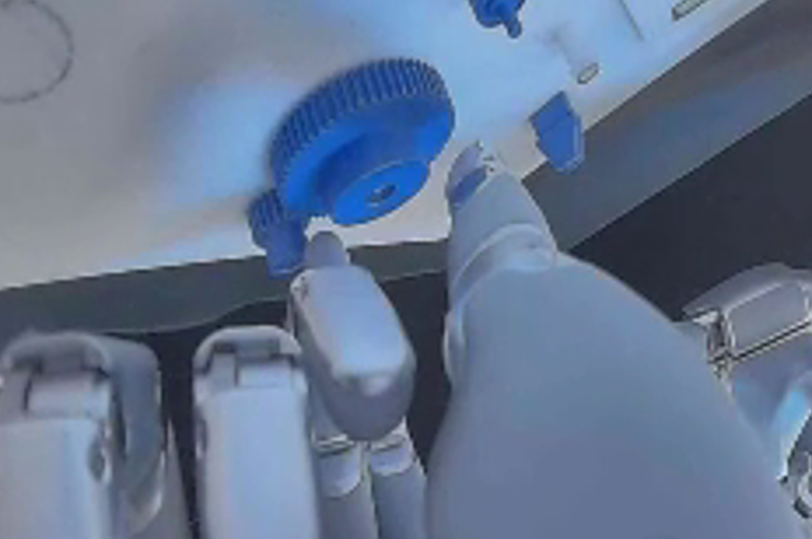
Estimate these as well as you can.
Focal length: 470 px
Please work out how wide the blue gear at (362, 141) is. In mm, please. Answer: About 56mm, judging by the image.
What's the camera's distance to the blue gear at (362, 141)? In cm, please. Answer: Its depth is about 13.1cm.
